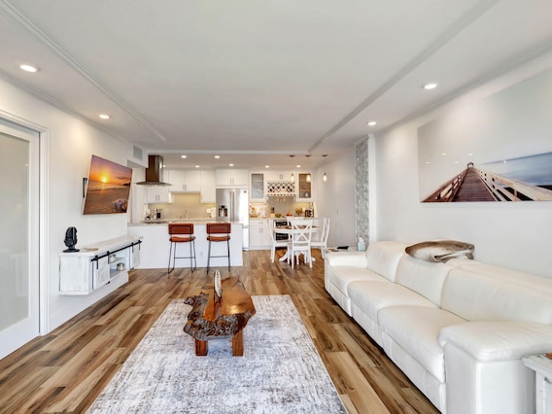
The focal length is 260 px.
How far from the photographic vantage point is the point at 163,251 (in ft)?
18.4

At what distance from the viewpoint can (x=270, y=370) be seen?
2111 mm

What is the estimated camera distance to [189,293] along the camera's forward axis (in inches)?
160

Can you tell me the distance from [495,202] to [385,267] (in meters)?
1.33

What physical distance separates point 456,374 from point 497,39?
2.22 meters

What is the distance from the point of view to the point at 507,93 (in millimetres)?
2242

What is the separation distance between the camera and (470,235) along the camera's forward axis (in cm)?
265

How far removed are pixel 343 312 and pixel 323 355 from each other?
1.05 m

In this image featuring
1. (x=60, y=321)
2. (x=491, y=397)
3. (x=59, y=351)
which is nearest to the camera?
(x=491, y=397)

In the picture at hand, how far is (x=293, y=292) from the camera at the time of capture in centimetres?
412

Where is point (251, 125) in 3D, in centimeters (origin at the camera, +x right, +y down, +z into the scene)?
(-39, -123, 398)

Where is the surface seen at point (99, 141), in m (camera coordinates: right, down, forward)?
(-2.65, -0.98, 3.84)

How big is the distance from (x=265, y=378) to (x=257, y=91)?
2652 millimetres

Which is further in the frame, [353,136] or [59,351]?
[353,136]

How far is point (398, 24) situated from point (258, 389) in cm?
270

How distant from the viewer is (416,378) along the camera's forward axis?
188 centimetres

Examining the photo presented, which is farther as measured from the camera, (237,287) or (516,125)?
(237,287)

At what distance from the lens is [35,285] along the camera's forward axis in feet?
8.88

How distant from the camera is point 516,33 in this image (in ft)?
6.07

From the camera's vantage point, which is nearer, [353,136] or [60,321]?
[60,321]

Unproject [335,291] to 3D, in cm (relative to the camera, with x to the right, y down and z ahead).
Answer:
(79, 112, 354)

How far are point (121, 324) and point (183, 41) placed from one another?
298 cm

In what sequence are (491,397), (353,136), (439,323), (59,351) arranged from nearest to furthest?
(491,397) < (439,323) < (59,351) < (353,136)
